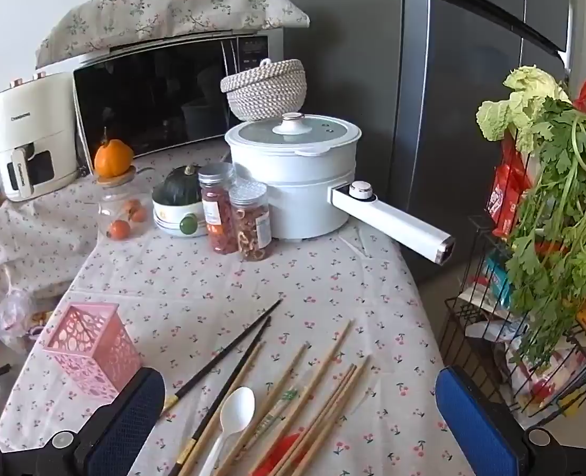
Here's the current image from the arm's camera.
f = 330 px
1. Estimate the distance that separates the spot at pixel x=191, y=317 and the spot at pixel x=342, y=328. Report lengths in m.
The distance is about 0.209 meters.
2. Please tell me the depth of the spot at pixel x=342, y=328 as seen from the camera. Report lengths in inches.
It's roughly 16.3 inches from the lens.
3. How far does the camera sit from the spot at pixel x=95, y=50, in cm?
It's about 48.0 centimeters away.
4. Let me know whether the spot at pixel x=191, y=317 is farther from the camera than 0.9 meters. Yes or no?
no
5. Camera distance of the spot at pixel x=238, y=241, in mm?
Close to 529 millimeters.
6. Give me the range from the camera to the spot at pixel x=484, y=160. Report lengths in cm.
Its depth is about 76.4 centimeters.
